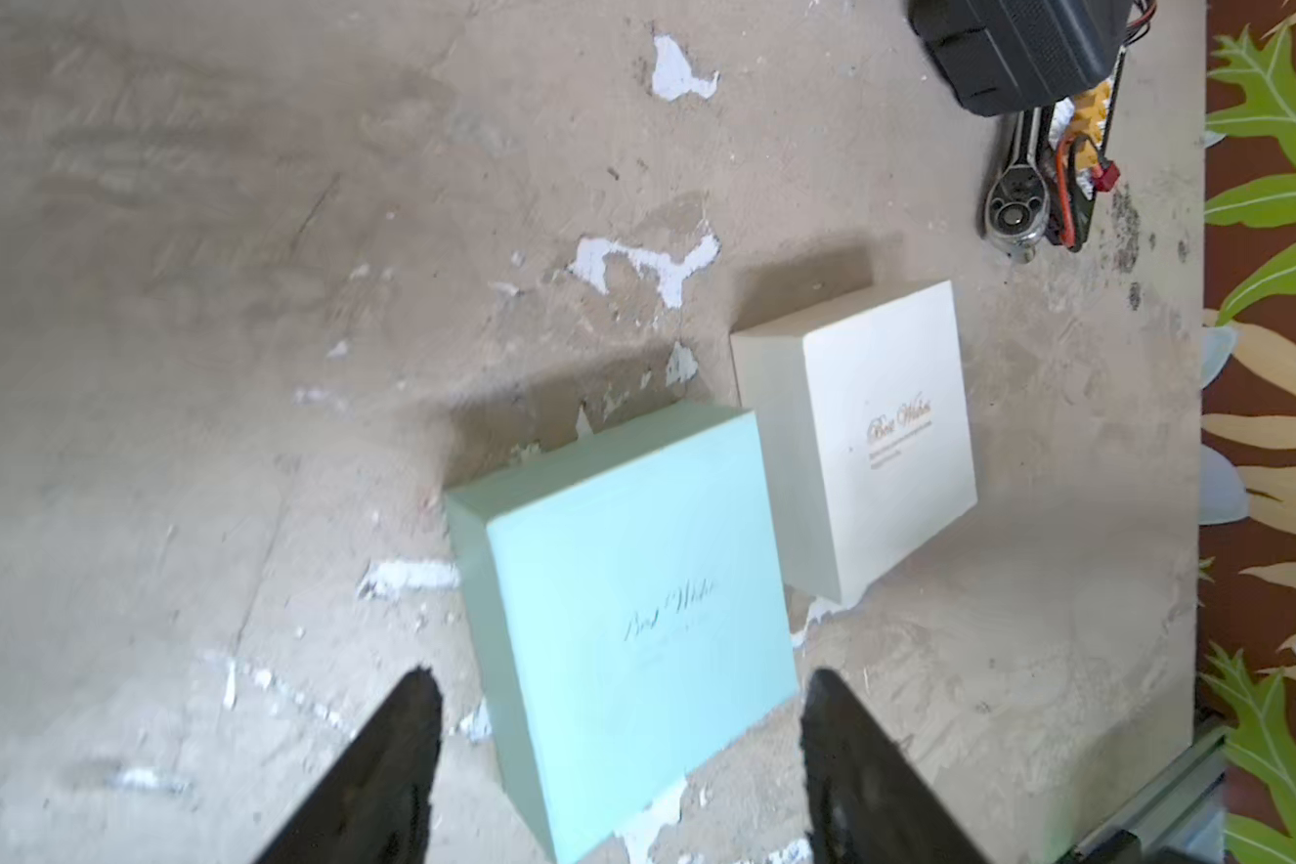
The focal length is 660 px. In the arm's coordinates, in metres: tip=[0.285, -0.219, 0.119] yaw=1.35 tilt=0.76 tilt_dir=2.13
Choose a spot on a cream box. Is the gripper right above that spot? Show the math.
Cream box: at (868, 435)
Going straight down, the gripper lands at: (413, 548)
Error right in the image ≈ 0.151 m
Error up in the image ≈ 0.024 m
Image right, in the arm's axes = (cos(yaw), sin(yaw)) = (cos(1.35), sin(1.35)) = (0.219, 0.976)
Image up, in the arm's axes = (-sin(yaw), cos(yaw)) = (-0.976, 0.219)
Move = error right × image right + error up × image up = 0.151 × (0.219, 0.976) + 0.024 × (-0.976, 0.219) = (0.010, 0.153) m
Target = tip + move = (0.285, -0.219) + (0.010, 0.153) = (0.295, -0.066) m
Length of the move = √(0.010² + 0.153²) = 0.153 m
Lined up (within 0.02 m)? 0.153 ≥ 0.02, so no
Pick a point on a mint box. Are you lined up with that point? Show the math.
Mint box: at (643, 627)
Going straight down, the gripper lands at: (413, 548)
Error right in the image ≈ 0.054 m
Error up in the image ≈ -0.022 m
Image right, in the arm's axes = (cos(yaw), sin(yaw)) = (cos(1.35), sin(1.35)) = (0.219, 0.976)
Image up, in the arm's axes = (-sin(yaw), cos(yaw)) = (-0.976, 0.219)
Move = error right × image right + error up × image up = 0.054 × (0.219, 0.976) + (-0.022) × (-0.976, 0.219) = (0.033, 0.048) m
Target = tip + move = (0.285, -0.219) + (0.033, 0.048) = (0.318, -0.171) m
Length of the move = √(0.033² + 0.048²) = 0.058 m
Lined up (within 0.02 m)? 0.058 ≥ 0.02, so no
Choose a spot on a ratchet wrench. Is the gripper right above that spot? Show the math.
Ratchet wrench: at (1018, 200)
Going straight down, the gripper lands at: (413, 548)
Error right in the image ≈ 0.295 m
Error up in the image ≈ 0.125 m
Image right, in the arm's axes = (cos(yaw), sin(yaw)) = (cos(1.35), sin(1.35)) = (0.219, 0.976)
Image up, in the arm's axes = (-sin(yaw), cos(yaw)) = (-0.976, 0.219)
Move = error right × image right + error up × image up = 0.295 × (0.219, 0.976) + 0.125 × (-0.976, 0.219) = (-0.057, 0.315) m
Target = tip + move = (0.285, -0.219) + (-0.057, 0.315) = (0.228, 0.096) m
Length of the move = √((-0.057)² + 0.315²) = 0.320 m
Lined up (within 0.02 m)? 0.320 ≥ 0.02, so no
